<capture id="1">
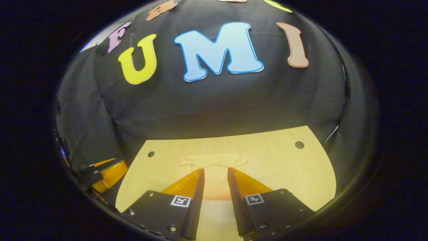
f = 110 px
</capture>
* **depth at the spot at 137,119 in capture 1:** 0.657 meters.
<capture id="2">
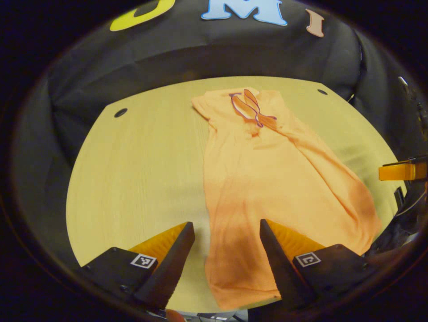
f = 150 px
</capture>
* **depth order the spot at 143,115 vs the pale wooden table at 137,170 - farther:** The spot at 143,115.
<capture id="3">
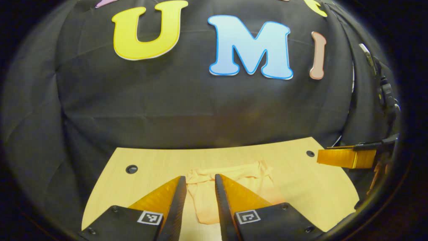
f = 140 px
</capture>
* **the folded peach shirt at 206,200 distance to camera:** 0.370 meters.
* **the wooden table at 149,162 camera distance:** 0.537 meters.
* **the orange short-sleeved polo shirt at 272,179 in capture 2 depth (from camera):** 0.220 meters.
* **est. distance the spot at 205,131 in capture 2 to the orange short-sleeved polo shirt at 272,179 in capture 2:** 0.183 meters.
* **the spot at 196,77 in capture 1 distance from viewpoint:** 0.462 meters.
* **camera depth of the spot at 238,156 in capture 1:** 0.500 meters.
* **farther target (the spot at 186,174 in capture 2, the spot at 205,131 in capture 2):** The spot at 205,131 in capture 2.
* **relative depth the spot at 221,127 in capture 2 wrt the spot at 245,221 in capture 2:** 0.124 meters.
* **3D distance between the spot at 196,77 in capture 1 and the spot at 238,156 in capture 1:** 0.479 meters.
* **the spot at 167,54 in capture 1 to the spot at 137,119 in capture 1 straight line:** 0.564 meters.
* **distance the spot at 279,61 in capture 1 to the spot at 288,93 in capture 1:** 0.194 meters.
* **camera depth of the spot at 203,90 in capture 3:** 0.560 meters.
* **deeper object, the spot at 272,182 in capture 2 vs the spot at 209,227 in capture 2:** The spot at 272,182 in capture 2.
